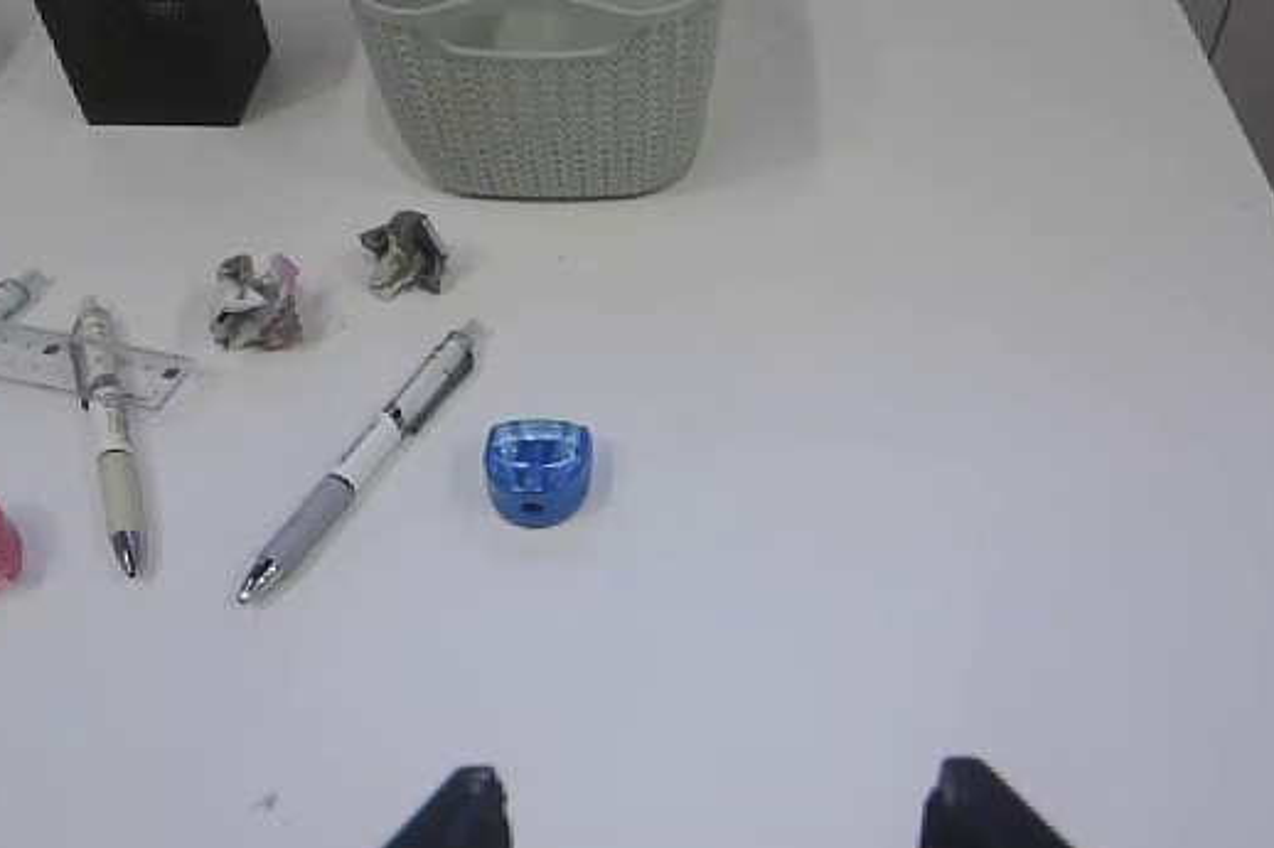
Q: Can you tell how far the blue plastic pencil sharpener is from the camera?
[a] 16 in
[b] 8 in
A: [a] 16 in
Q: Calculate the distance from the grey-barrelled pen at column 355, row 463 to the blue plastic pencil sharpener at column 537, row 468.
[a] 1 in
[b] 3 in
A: [b] 3 in
